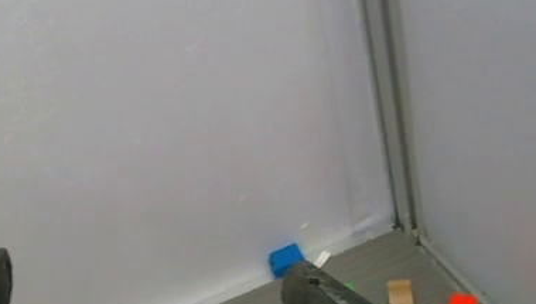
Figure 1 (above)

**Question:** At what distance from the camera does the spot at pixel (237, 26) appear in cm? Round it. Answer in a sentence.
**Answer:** It's roughly 66 centimetres from the lens.

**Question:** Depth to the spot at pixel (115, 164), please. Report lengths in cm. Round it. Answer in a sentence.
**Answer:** The depth is 68 centimetres.

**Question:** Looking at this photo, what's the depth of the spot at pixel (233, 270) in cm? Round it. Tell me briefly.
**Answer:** 82 centimetres or so.

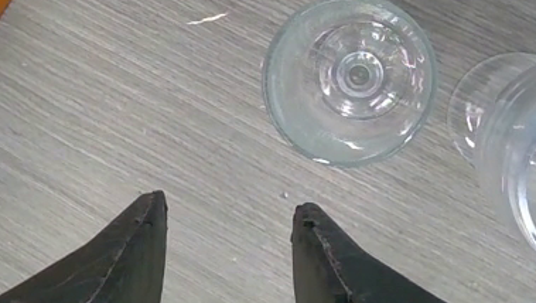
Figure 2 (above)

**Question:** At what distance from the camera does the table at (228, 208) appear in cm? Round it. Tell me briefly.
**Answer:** Estimated at 38 centimetres.

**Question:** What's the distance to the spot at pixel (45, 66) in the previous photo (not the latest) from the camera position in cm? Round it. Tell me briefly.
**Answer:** 60 centimetres, roughly.

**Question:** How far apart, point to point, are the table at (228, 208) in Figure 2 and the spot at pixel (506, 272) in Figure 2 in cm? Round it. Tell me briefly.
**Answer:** 16 centimetres or so.

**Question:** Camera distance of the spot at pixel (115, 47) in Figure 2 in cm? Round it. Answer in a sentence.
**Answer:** I'd say 37 centimetres.

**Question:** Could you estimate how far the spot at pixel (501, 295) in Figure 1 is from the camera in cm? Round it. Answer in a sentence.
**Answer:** Its depth is about 70 centimetres.

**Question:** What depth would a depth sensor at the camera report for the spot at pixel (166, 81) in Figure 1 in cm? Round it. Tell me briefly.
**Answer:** Around 66 centimetres.

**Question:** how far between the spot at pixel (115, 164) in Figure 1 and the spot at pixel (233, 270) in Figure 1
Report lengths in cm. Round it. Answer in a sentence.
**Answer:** They're about 23 centimetres apart.

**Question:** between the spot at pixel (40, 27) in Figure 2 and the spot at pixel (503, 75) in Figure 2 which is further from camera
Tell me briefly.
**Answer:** Probably the spot at pixel (40, 27) in Figure 2.

